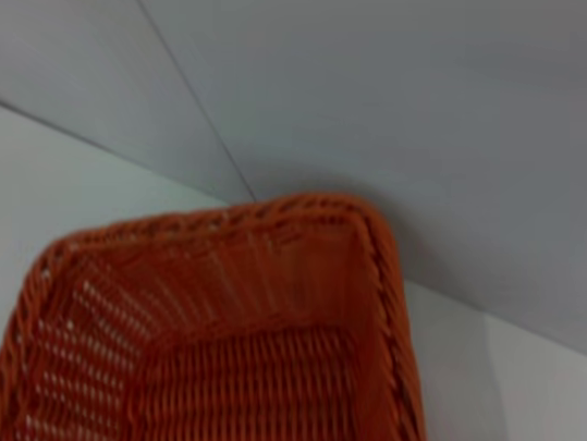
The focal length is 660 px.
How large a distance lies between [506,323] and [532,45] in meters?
0.222

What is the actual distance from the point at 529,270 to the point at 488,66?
13.5cm

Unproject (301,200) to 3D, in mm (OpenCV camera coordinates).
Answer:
(4, -10, 349)

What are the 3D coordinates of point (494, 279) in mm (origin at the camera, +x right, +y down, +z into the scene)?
(107, 31, 350)

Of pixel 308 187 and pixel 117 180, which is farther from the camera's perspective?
pixel 117 180

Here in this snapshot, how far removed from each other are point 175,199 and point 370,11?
0.312 meters

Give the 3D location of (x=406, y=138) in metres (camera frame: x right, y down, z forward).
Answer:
(0.048, -0.035, 0.282)

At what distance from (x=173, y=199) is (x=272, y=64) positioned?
0.242m

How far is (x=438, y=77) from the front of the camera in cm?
23.8

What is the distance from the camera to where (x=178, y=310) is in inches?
16.97

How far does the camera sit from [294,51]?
10.78 inches

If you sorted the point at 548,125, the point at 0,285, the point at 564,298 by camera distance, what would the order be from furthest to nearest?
the point at 0,285 > the point at 564,298 > the point at 548,125

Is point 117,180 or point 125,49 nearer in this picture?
point 125,49

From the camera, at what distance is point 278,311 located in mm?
424

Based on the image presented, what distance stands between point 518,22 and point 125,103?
0.299 meters

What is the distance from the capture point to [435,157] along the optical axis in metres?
0.283

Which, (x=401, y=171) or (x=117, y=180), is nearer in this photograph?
(x=401, y=171)

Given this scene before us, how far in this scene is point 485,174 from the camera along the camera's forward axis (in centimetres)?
27.3

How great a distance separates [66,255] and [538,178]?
26.5cm

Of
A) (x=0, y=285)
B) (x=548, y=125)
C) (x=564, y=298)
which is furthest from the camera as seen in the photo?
(x=0, y=285)

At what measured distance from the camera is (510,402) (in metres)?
0.360

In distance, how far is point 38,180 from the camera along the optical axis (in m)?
0.577

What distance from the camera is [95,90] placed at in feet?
1.479
